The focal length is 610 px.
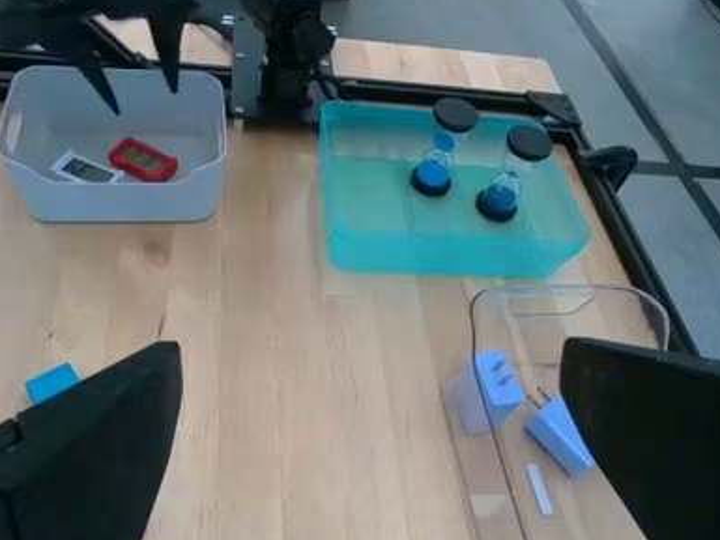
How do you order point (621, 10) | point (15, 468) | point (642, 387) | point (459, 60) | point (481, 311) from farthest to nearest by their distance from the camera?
point (621, 10), point (459, 60), point (481, 311), point (642, 387), point (15, 468)

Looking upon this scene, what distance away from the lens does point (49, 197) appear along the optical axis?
52.2cm

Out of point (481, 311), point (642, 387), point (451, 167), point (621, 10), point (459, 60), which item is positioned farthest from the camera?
point (621, 10)

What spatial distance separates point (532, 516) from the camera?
1.577ft

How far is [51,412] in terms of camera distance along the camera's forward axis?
0.074 meters

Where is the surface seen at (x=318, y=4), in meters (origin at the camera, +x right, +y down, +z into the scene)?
(-0.043, -0.275, 0.621)

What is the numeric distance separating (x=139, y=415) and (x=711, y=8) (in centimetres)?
394.0

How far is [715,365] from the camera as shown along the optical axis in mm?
84

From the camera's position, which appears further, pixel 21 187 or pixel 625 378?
pixel 21 187

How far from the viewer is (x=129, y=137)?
627mm

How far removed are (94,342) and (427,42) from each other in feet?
7.569

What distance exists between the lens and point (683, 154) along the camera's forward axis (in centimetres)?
237.0

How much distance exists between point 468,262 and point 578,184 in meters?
0.233

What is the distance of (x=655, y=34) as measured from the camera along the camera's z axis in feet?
9.699

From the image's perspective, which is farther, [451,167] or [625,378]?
[451,167]

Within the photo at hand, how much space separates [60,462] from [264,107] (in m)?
0.661

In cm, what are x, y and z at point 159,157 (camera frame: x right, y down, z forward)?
(-20.9, -11.7, 62.0)

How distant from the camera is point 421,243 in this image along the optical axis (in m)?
0.572

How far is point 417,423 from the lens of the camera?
1.672 feet

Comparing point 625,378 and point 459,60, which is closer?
point 625,378

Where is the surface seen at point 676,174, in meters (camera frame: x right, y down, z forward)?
(1.149, -0.349, 2.271)

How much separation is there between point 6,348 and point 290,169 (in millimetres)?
332

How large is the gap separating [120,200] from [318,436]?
10.87 inches
